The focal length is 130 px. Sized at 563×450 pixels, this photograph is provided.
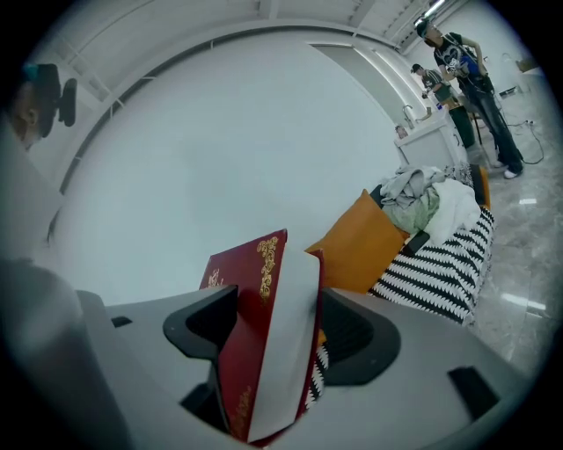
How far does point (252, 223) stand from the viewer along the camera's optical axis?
0.678m

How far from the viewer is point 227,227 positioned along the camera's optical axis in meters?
0.657

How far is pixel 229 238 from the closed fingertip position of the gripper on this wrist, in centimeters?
61.4

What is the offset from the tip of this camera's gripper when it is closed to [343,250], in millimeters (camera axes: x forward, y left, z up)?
(403, -254, -50)

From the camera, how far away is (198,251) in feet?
2.067

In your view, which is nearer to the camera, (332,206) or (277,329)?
(277,329)

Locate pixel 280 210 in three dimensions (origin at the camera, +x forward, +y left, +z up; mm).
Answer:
(701, 13, 75)

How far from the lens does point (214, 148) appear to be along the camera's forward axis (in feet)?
2.109

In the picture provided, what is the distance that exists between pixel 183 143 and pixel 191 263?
0.694 m

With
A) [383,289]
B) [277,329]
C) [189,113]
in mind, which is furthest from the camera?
[189,113]

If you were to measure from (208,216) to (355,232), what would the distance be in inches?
27.74

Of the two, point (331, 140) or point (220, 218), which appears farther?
point (331, 140)

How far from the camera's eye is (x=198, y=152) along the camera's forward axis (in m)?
0.628

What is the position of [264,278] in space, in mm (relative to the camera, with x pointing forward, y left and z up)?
(89, 13, -37)

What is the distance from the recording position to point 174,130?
59.5 cm

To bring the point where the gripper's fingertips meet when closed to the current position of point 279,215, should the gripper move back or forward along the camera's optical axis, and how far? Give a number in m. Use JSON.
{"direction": "forward", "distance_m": 0.593}

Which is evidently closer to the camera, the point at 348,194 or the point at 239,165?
the point at 239,165

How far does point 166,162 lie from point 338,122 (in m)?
1.144

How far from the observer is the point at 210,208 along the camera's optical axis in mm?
643

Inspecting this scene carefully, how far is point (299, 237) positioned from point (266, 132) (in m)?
0.643

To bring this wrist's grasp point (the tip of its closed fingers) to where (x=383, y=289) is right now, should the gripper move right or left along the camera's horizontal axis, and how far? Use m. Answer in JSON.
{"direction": "right", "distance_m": 0.407}

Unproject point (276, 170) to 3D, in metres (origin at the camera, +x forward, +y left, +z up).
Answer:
(0.699, 0.033, 0.299)

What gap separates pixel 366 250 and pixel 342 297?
564 mm

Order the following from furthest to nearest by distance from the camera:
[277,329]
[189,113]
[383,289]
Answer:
[189,113] → [383,289] → [277,329]

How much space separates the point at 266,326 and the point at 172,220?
31.44 inches

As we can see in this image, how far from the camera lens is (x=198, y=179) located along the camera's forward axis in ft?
2.068

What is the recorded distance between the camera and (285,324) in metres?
0.073
